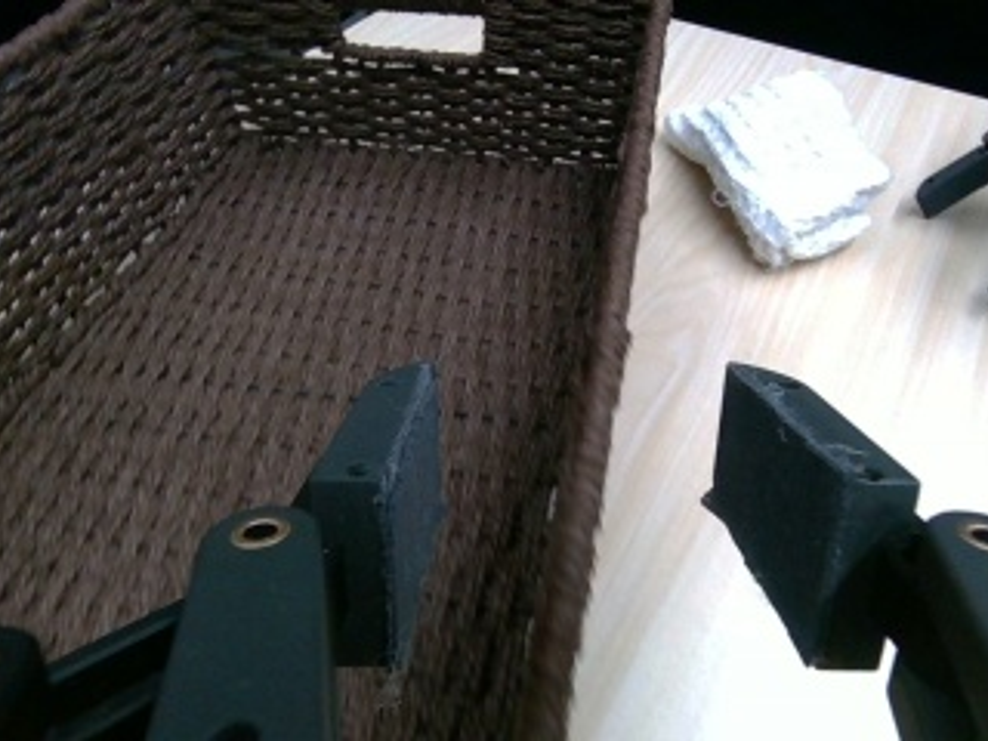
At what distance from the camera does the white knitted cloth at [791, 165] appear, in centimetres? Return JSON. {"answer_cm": 35.0}
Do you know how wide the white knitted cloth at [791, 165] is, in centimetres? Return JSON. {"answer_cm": 7.8}
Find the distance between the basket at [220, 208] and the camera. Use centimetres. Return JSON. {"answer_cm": 38.5}
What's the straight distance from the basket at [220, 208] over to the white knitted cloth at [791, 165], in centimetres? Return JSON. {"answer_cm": 31.8}
